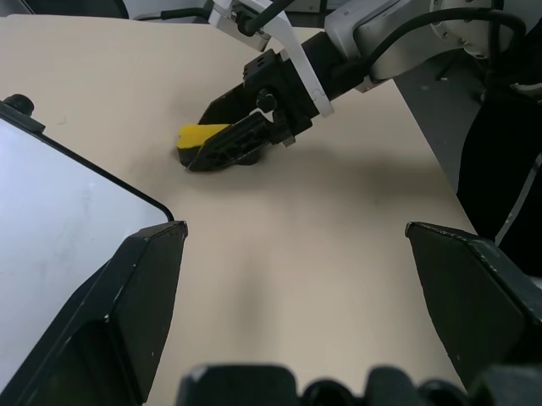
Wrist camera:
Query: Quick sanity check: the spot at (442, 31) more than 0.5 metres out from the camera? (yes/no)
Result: no
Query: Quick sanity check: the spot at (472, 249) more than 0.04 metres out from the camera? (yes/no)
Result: yes
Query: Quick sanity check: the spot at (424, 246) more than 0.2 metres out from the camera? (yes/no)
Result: no
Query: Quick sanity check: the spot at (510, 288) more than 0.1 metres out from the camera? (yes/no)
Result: no
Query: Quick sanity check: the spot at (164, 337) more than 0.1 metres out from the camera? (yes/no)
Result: no
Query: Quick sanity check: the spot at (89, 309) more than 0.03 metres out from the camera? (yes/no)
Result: yes
